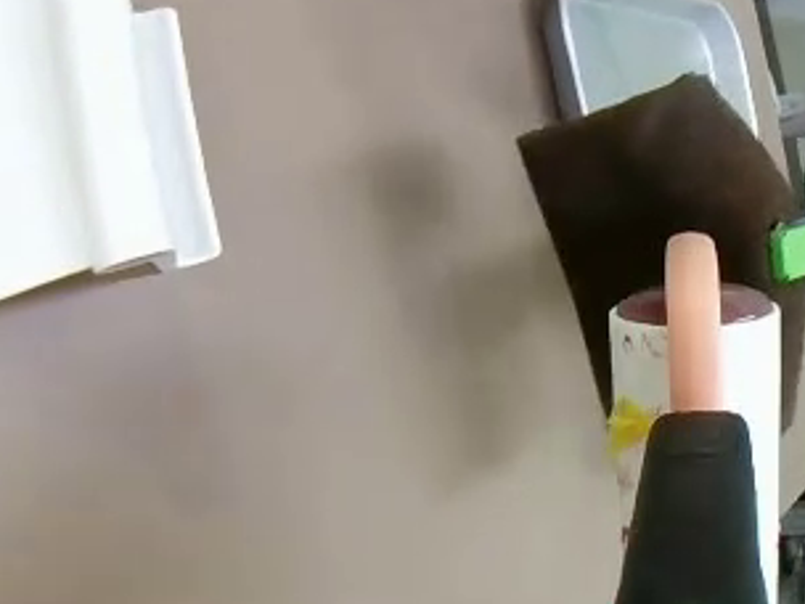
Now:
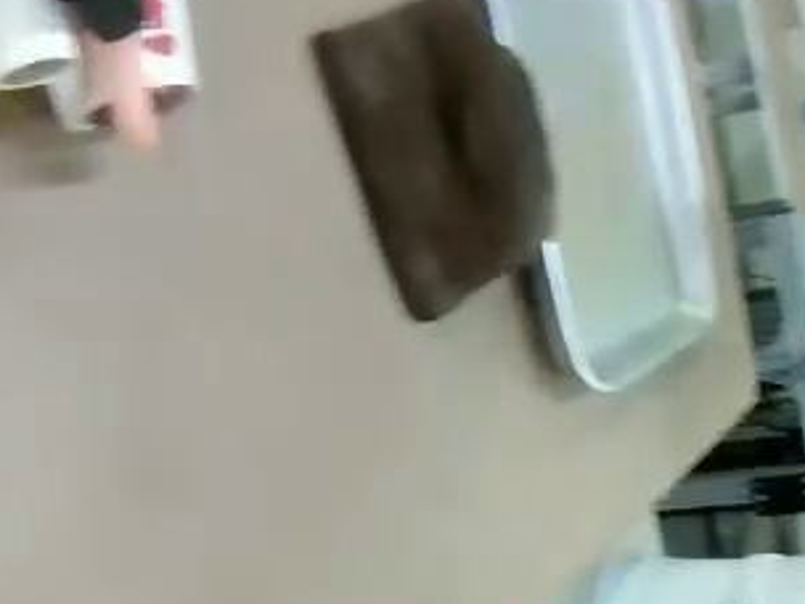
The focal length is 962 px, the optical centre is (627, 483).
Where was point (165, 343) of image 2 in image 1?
[259, 469]
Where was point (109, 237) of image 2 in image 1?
[202, 368]
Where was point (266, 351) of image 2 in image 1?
[356, 467]
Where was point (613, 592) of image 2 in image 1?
out of view
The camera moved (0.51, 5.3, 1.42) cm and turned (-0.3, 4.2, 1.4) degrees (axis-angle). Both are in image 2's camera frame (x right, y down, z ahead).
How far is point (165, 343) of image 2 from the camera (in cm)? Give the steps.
Same point in image 1: (259, 469)
Lens distortion: too large to triangulate
Depth ≈ 35.7 cm
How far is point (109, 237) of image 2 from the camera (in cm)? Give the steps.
Same point in image 1: (202, 368)
Lens distortion: too large to triangulate
Depth ≈ 33.2 cm
